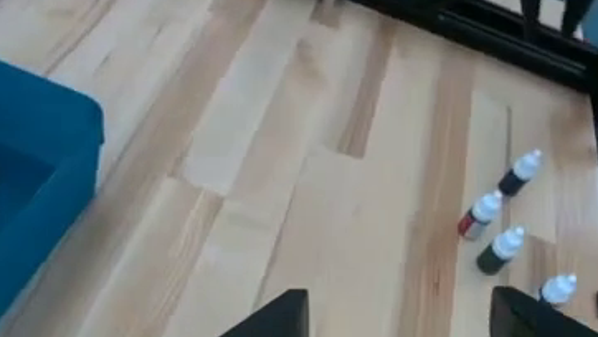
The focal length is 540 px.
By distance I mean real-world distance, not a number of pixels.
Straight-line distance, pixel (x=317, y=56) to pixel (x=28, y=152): 25.7 centimetres.
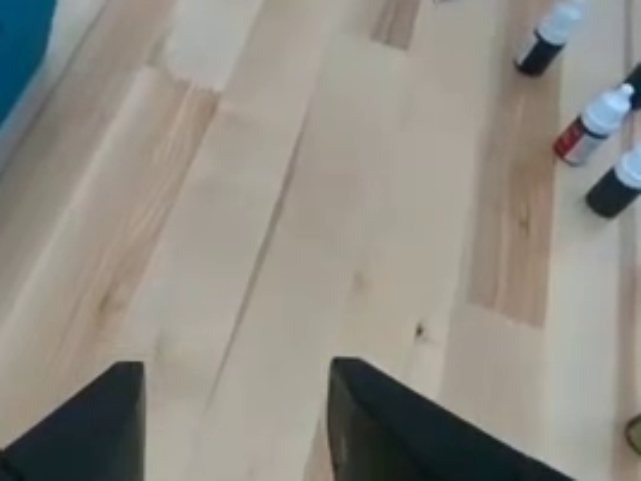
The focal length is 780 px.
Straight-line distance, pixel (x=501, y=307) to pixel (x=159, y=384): 16.5 centimetres.
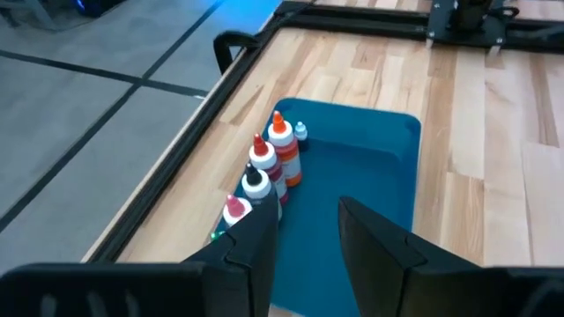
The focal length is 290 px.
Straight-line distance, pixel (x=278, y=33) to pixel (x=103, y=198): 136.9 centimetres.
